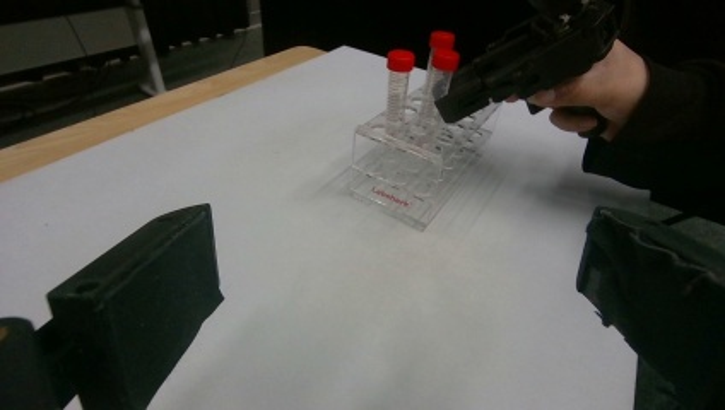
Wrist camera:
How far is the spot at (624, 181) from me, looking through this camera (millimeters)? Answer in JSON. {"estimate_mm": 355}
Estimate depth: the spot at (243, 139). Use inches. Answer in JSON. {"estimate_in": 16.2}
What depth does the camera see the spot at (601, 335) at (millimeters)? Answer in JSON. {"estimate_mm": 254}
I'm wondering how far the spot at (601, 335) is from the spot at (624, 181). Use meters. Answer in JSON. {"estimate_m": 0.175}
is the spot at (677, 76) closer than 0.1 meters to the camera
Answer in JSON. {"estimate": false}
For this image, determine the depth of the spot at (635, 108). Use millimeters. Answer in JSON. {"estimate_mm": 297}
